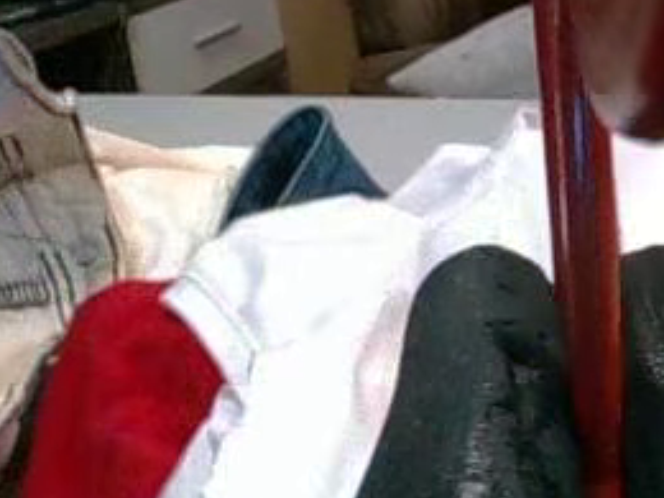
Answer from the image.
From where this photo was taken, how far away is the point at (522, 294)? Round it. -> 0.08 m, roughly.
Which has the larger distance to the camera, the point at (588, 72) or the point at (208, 284)? -> The point at (208, 284) lies farther out.
Roughly how far is the point at (522, 294) from the point at (437, 356) in the actual scene? Round it. -> Straight line: 0.01 m.
What's the camera's distance to the point at (632, 379)? Round it. -> It's roughly 0.07 m from the lens.
Is the point at (437, 356) farther from the camera than the point at (83, 415)? -> No
Estimate how far from the lens the point at (527, 361) is. Round it. -> I'd estimate 0.07 m.
